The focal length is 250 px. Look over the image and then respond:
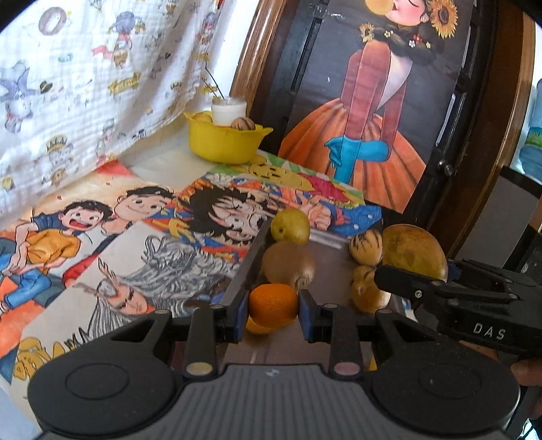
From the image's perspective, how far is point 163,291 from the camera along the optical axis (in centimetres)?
21.2

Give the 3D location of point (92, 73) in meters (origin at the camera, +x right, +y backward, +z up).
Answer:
(-0.219, -0.196, 0.196)

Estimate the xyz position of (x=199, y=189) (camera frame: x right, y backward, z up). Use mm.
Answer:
(-128, -417, 79)

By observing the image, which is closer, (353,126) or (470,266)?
(470,266)

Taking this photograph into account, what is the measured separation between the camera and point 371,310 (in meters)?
0.254

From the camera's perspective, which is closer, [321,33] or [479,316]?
[479,316]

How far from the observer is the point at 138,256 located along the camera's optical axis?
23.3 cm

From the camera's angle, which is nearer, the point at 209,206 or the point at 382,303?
the point at 382,303

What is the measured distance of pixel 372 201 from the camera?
3.209 ft

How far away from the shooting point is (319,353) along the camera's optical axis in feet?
0.679

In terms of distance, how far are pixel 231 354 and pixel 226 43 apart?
0.752 metres

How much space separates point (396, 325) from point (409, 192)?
102.9 cm

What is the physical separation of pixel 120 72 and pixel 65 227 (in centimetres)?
21.8

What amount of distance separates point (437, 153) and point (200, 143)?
0.914m

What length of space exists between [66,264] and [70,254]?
1.7cm

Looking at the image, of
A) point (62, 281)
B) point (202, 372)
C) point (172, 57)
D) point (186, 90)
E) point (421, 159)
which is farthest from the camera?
point (421, 159)

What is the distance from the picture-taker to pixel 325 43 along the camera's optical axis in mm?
690

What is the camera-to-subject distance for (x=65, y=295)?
0.518 feet

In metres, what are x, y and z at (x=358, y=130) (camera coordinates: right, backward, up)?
(0.319, -0.843, 0.387)

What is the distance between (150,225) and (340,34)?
2.943ft

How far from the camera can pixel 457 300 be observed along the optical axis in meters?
0.115

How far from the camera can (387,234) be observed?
18.1 cm

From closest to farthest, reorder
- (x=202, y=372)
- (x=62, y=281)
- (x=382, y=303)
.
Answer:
(x=202, y=372), (x=62, y=281), (x=382, y=303)
